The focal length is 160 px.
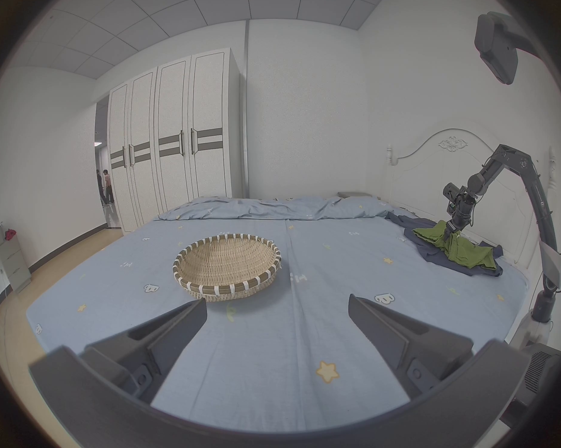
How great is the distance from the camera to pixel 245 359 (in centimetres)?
20.0

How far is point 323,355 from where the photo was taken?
0.208 m

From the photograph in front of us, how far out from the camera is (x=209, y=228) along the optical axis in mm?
766

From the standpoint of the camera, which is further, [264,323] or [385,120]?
[385,120]

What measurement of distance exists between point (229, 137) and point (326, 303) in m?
1.431

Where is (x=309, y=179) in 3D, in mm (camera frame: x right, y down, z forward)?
(352, -553, 1866)

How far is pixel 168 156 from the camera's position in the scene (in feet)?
3.959

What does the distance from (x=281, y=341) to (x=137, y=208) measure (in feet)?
6.477

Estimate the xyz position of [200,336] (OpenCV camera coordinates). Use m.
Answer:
(-0.148, 0.209, 0.232)

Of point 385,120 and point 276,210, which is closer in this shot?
point 276,210

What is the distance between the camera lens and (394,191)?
1.269 metres

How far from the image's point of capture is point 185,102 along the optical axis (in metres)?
1.055

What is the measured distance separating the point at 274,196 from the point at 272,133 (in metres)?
0.757

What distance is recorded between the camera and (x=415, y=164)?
0.975 m

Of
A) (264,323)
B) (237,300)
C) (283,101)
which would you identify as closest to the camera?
(264,323)

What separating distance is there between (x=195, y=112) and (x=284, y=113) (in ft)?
3.246

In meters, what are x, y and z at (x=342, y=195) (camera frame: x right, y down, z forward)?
(0.728, -0.332, 1.760)

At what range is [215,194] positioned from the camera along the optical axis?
1.381 m

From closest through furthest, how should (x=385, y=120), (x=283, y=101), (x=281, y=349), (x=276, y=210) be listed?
1. (x=281, y=349)
2. (x=276, y=210)
3. (x=385, y=120)
4. (x=283, y=101)

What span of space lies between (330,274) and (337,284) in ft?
0.141

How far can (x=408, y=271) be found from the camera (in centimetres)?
39.7

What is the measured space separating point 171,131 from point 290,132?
1.274 m

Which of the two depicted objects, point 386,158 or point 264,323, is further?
point 386,158
